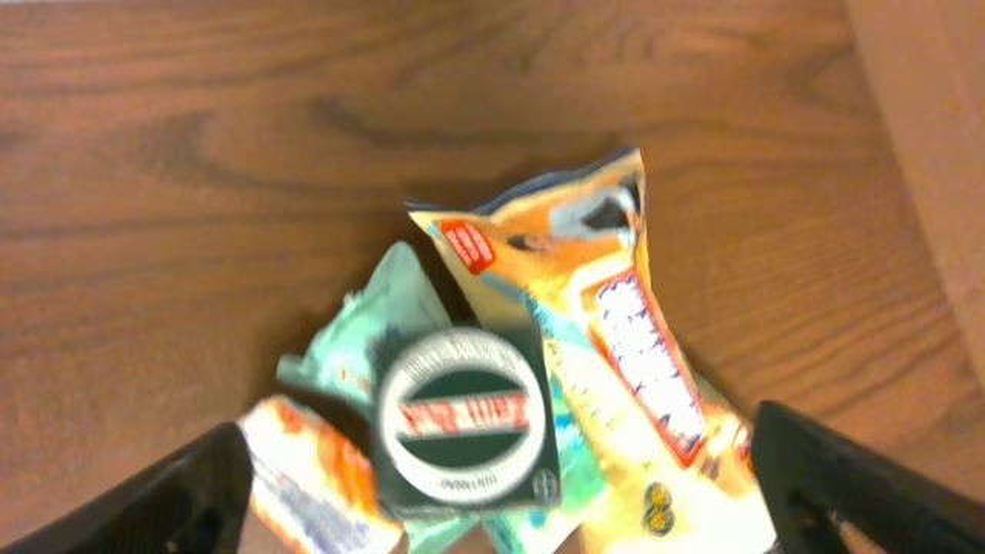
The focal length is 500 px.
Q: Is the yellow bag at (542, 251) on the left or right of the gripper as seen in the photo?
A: Right
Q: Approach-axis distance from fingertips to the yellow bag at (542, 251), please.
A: 0.129 meters
